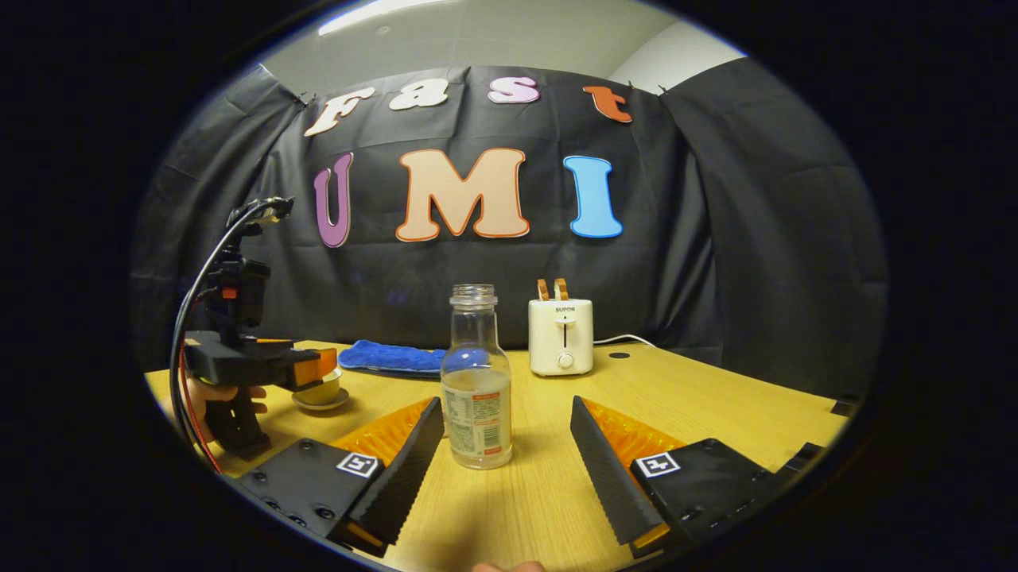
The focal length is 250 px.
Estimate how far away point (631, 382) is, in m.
0.433
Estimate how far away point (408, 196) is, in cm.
67.9
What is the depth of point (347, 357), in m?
0.494
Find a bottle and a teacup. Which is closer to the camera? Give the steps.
Bottle: pixel (475, 389), depth: about 19.6 cm
Teacup: pixel (320, 391), depth: about 26.2 cm
Depths: 19.6 < 26.2
Closer: bottle
